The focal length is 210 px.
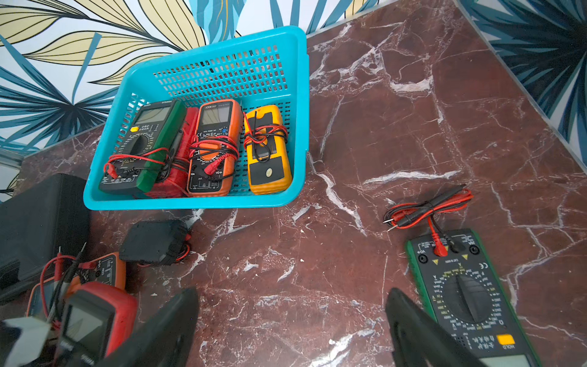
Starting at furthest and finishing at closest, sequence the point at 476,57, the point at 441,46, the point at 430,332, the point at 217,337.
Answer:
1. the point at 441,46
2. the point at 476,57
3. the point at 217,337
4. the point at 430,332

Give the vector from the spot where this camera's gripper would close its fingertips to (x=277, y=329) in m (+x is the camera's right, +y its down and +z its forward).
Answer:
(-0.017, 0.145, 0.196)

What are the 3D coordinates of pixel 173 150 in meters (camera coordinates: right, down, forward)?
(-0.195, -0.049, 0.349)

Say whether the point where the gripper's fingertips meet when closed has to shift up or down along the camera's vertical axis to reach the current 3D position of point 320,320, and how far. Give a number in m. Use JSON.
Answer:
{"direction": "down", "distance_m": 0.127}

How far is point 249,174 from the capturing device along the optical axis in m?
0.339

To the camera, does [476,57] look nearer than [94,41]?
Yes

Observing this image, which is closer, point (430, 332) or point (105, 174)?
point (430, 332)

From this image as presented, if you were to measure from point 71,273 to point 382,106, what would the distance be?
1.937 ft

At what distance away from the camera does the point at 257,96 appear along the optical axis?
16.34 inches

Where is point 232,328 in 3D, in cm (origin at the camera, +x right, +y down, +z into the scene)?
(-8.4, 20.6, 30.7)

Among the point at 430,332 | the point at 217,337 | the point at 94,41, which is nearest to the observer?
the point at 430,332

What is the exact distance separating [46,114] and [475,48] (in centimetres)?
94.0

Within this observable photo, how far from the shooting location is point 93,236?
43.2 centimetres

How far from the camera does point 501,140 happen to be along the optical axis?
0.953 ft

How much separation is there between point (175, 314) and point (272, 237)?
0.849 ft

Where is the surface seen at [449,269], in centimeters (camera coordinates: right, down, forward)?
(18.9, 9.7, 24.0)

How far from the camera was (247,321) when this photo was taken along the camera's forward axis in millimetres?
304

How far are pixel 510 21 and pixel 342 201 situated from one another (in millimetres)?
403

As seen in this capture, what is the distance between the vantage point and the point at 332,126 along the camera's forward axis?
0.366 metres

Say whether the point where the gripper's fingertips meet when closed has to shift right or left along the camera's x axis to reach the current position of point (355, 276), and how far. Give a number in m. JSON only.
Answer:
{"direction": "right", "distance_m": 0.092}

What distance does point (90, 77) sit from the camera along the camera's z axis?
462 millimetres

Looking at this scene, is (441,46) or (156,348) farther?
(441,46)

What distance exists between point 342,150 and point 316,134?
0.056 metres

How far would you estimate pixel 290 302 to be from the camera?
0.297m

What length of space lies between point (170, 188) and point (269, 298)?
0.756 feet

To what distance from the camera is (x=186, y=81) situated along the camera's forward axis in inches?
15.96

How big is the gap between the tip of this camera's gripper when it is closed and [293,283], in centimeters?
22.8
